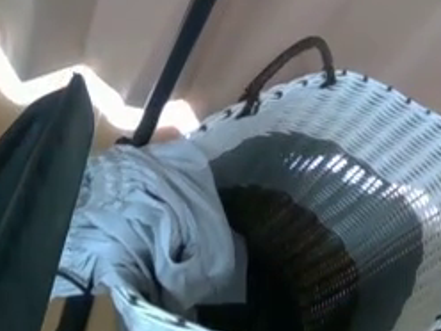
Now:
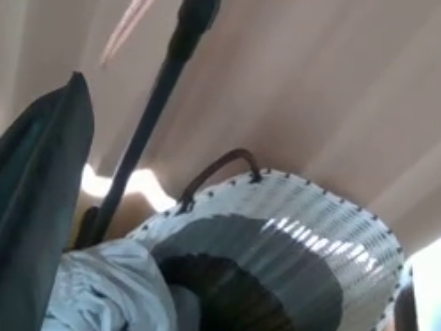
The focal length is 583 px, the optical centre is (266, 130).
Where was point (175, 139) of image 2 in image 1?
[214, 63]
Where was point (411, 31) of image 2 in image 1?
out of view
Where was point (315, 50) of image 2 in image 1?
out of view
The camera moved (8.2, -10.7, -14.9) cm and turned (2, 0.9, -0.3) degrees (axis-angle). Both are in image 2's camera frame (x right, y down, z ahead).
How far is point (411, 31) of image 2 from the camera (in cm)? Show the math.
In image 1: out of view, so can't triangulate
Depth by eye ≈ 93.3 cm
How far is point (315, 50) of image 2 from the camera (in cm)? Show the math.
In image 1: out of view, so can't triangulate
Depth by eye ≈ 96.3 cm
